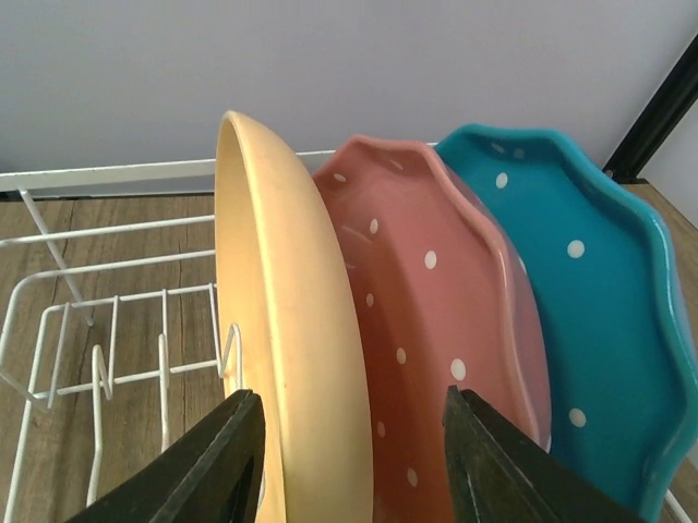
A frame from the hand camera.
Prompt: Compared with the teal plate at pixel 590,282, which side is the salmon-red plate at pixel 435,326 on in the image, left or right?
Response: left

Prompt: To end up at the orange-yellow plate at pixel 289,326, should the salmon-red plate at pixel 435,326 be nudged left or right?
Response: left

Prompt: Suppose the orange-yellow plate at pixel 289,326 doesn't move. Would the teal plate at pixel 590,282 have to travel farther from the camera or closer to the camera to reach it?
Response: closer

